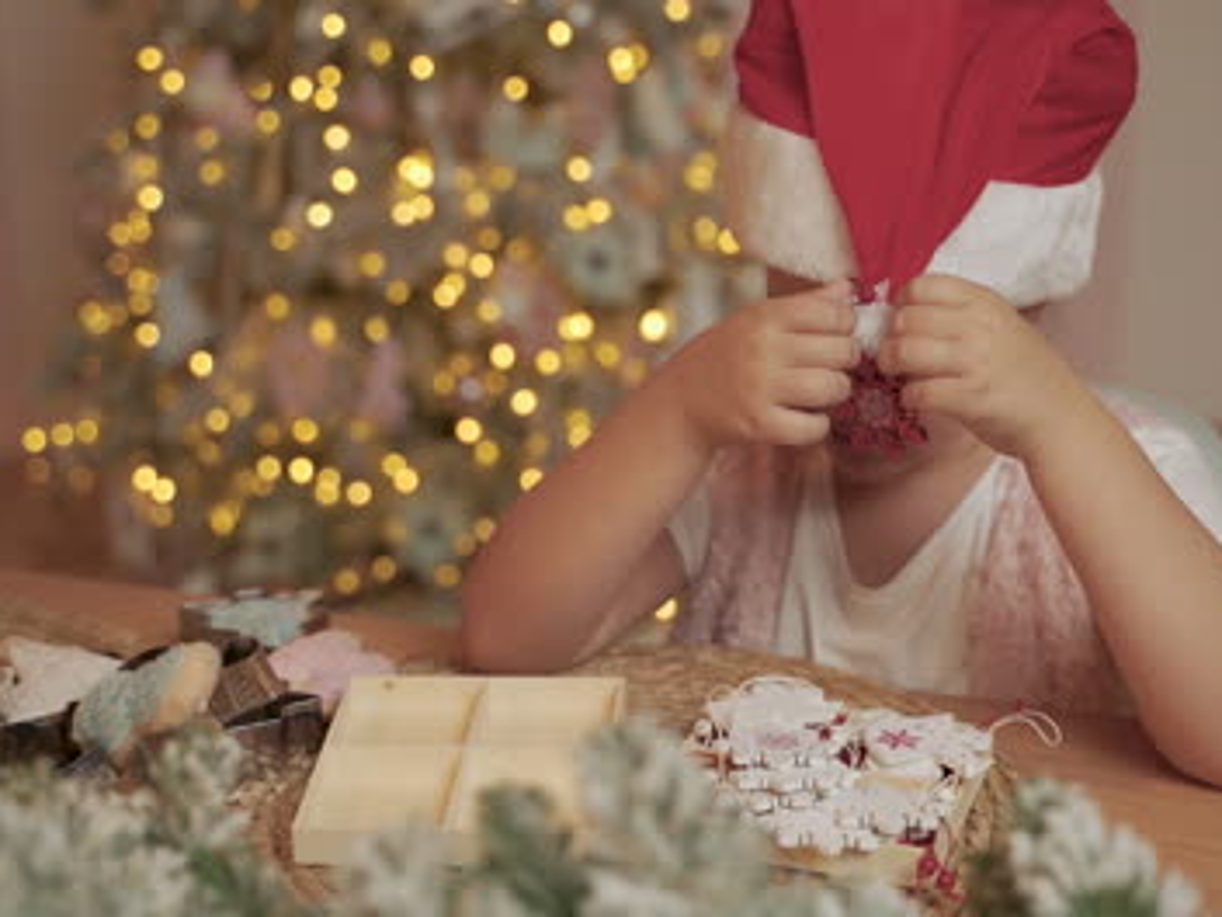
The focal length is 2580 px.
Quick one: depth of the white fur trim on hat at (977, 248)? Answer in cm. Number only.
139.1
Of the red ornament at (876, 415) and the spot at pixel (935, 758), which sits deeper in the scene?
red ornament at (876, 415)
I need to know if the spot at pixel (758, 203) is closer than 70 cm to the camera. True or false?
false
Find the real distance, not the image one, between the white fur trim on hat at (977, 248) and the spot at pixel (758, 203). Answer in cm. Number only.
12.6
